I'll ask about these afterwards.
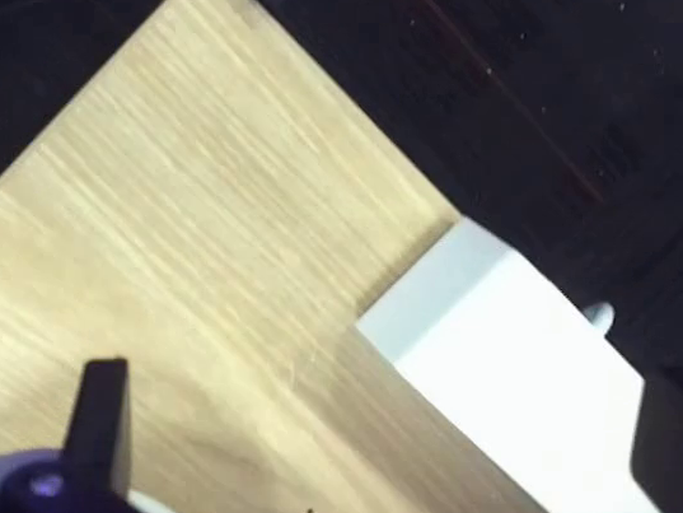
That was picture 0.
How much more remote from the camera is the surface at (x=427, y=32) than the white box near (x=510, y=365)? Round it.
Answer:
roughly 0.7 m
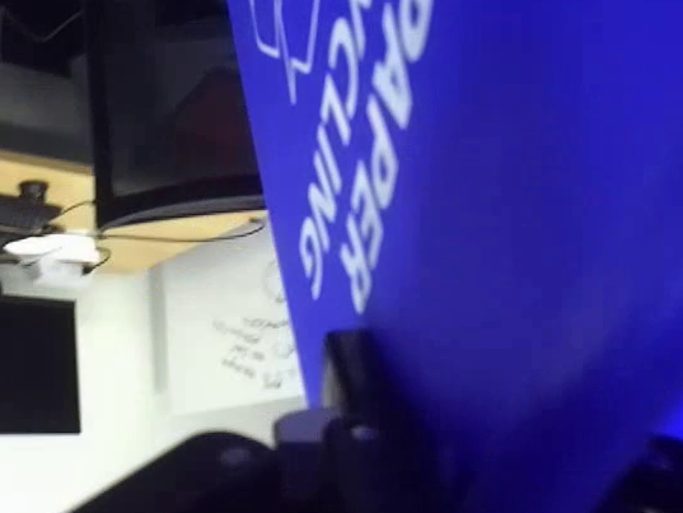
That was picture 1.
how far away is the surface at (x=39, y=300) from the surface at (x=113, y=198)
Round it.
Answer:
roughly 1.2 m
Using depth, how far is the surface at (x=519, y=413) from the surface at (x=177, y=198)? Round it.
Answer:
roughly 1.3 m
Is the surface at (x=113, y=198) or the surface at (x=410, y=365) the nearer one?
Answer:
the surface at (x=410, y=365)
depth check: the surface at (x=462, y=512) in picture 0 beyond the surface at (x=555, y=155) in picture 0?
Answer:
no
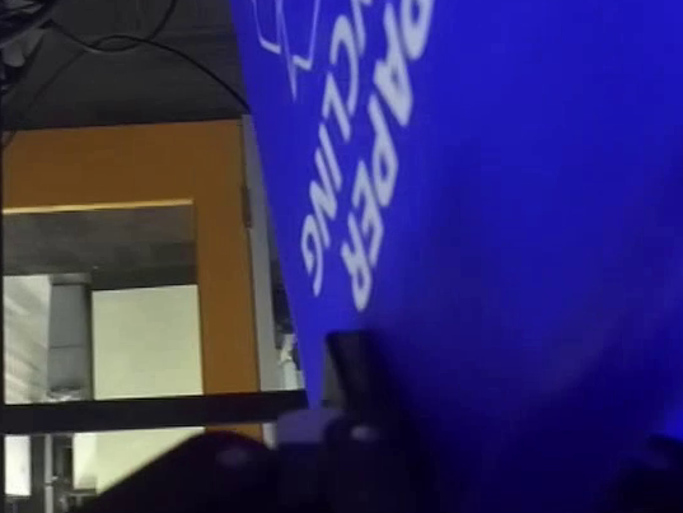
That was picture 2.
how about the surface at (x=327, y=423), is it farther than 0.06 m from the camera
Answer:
yes
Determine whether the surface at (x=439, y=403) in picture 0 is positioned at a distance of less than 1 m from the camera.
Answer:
yes
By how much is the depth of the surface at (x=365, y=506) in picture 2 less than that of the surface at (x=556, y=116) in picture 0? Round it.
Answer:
1.2 m
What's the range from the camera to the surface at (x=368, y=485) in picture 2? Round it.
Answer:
roughly 0.1 m
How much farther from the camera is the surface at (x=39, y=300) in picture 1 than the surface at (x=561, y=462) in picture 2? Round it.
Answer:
2.4 m
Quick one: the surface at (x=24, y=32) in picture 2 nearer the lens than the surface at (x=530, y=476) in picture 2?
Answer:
no
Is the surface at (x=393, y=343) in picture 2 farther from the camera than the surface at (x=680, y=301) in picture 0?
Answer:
no
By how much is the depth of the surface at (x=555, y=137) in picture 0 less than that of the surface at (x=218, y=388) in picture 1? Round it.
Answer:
1.5 m
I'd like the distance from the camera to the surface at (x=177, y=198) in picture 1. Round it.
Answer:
roughly 1.4 m
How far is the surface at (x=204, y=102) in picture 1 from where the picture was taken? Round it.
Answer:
roughly 1.7 m
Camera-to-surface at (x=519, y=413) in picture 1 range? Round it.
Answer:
roughly 0.1 m
